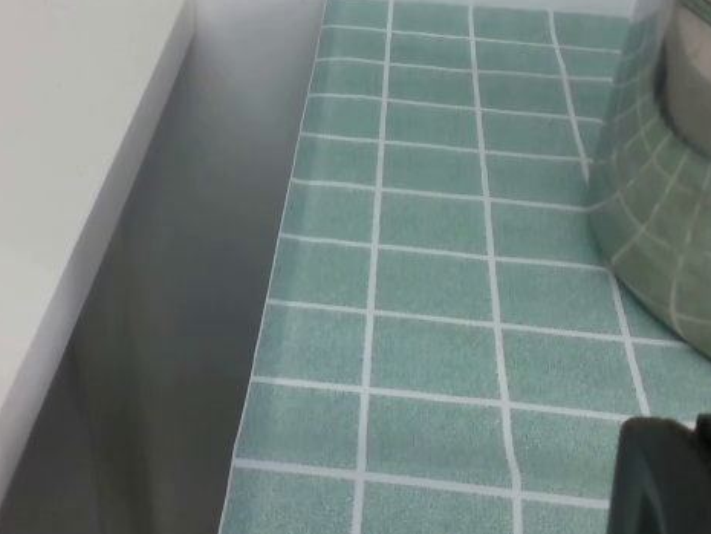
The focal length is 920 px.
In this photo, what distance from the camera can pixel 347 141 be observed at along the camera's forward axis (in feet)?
1.432

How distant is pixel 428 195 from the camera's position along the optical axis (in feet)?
1.337

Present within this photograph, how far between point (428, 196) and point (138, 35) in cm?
20.9

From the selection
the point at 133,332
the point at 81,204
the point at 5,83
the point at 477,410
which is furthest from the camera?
the point at 133,332

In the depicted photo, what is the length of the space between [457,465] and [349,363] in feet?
0.177

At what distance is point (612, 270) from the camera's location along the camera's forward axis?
1.235 feet

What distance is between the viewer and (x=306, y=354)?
32.6 centimetres

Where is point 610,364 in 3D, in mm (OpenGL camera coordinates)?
(91, -35, -335)

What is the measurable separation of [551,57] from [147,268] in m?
0.355

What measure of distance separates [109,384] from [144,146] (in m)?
0.335

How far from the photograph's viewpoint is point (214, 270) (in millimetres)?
712

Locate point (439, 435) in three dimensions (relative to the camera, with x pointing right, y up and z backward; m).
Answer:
(0.027, -0.055, -0.303)

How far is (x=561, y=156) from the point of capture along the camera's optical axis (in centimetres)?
44.0

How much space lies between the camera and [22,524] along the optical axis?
87.0cm

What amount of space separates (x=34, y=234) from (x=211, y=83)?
25.8cm

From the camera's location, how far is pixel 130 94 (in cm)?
46.5

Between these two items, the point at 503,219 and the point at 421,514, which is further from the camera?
the point at 503,219

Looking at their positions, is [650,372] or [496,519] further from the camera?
[650,372]

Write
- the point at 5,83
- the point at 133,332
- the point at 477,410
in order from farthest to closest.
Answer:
1. the point at 133,332
2. the point at 5,83
3. the point at 477,410

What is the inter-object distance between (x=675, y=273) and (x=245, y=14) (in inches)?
13.46

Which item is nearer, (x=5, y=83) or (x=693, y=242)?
(x=693, y=242)

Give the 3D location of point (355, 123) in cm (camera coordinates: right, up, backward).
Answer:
(0.0, 7.0, -44.9)

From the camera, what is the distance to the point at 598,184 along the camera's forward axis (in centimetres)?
39.7
